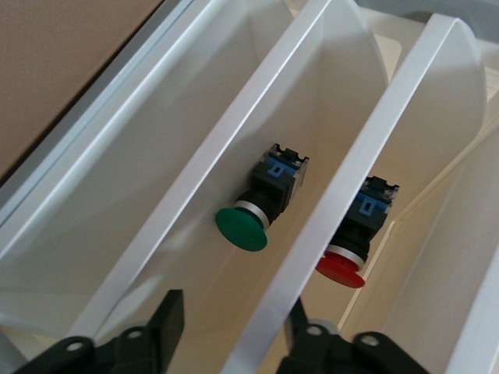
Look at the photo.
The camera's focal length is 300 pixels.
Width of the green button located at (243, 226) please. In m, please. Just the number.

0.038

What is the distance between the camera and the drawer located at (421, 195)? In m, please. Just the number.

0.307

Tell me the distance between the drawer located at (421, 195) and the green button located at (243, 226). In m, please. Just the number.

0.212

